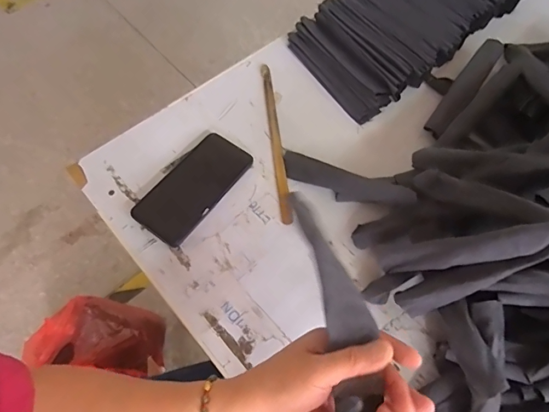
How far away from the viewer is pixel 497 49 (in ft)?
2.142

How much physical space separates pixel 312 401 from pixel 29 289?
1.229m

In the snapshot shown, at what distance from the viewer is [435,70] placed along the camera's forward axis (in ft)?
2.230

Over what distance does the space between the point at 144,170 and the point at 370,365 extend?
15.64 inches

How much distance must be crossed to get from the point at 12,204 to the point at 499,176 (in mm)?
1415

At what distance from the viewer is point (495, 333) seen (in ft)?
1.388

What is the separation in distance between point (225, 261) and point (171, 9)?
1.832 meters

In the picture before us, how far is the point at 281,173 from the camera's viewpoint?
1.907ft

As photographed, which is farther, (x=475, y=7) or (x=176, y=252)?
(x=475, y=7)

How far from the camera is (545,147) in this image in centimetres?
47.8

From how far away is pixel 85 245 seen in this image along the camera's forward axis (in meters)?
1.301

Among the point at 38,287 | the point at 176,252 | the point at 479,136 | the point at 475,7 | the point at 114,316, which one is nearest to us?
the point at 176,252

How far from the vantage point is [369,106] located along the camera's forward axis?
62.4cm

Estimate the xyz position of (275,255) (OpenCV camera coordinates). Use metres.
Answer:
(0.001, 0.062, 0.532)

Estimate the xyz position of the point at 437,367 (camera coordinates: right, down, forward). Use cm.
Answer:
(18.2, 18.0, 47.0)

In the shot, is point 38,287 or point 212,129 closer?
point 212,129

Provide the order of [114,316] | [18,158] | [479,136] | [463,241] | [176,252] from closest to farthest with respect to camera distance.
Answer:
[463,241], [176,252], [479,136], [114,316], [18,158]

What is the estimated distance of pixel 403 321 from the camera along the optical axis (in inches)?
19.88

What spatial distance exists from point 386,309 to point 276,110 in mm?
322

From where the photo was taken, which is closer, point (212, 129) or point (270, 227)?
point (270, 227)

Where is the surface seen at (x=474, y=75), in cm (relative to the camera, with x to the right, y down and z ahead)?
(30.0, -19.6, 63.2)

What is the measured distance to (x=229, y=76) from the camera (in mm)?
662

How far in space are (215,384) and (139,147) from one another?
1.205ft
